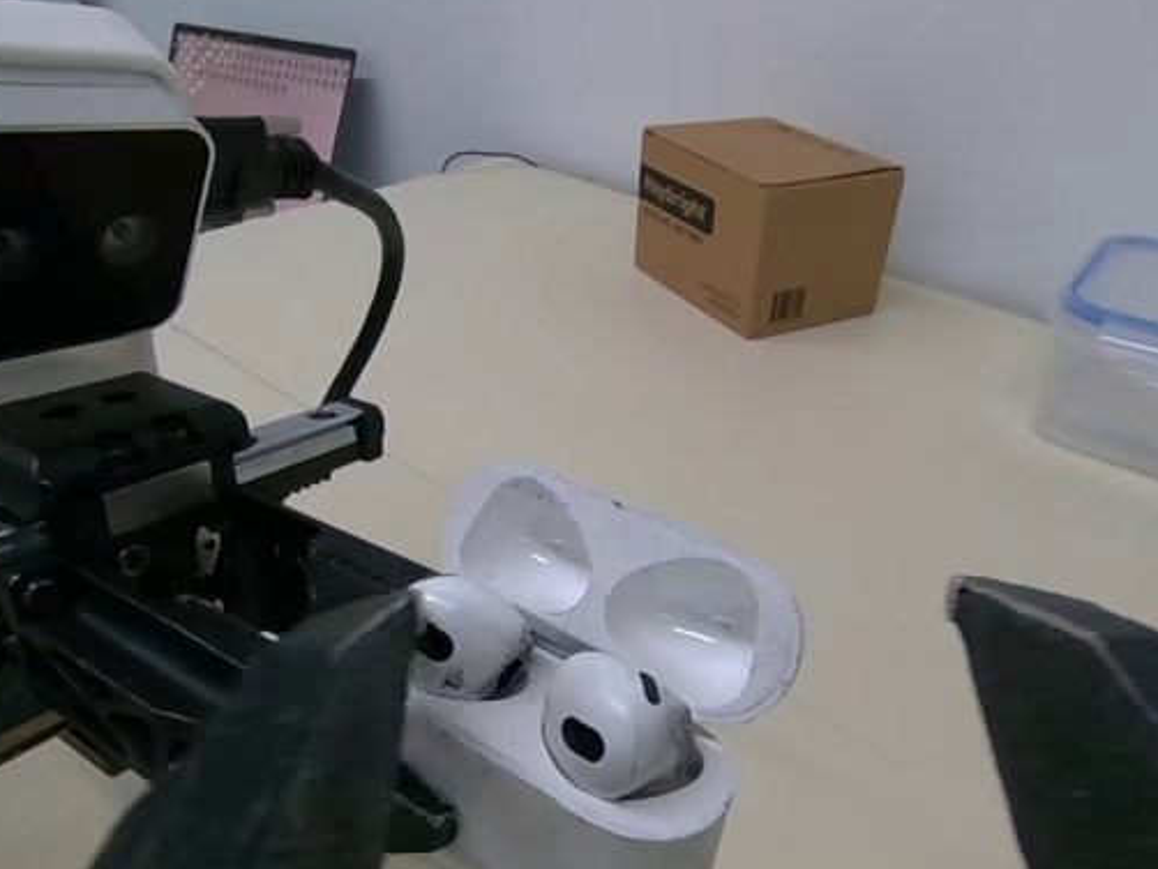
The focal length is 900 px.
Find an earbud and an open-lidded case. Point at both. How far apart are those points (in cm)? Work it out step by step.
Earbud: pixel (619, 729), depth ≈ 9.8 cm
Open-lidded case: pixel (623, 579), depth ≈ 11.4 cm
Offset in the image plane ≈ 1.5 cm
Depth offset = 11.4 − 9.8 = 1.6 cm
Straight-line distance = √(offset in the image plane² + depth offset²) = √(1.5² + 1.6²) = 2.2 cm
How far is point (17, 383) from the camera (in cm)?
14.9
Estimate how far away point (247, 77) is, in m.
1.003
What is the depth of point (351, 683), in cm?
7.9
